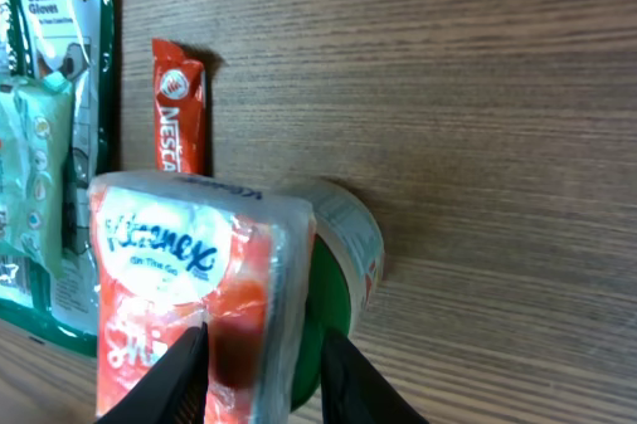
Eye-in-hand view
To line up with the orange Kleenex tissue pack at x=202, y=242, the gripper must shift left.
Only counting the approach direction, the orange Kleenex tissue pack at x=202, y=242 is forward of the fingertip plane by 0.6 centimetres.
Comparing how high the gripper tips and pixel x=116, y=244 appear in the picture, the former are lower.
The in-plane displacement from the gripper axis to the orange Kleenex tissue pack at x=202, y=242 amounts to 1.3 centimetres to the left and 2.5 centimetres up.
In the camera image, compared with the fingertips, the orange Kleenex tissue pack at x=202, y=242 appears higher.
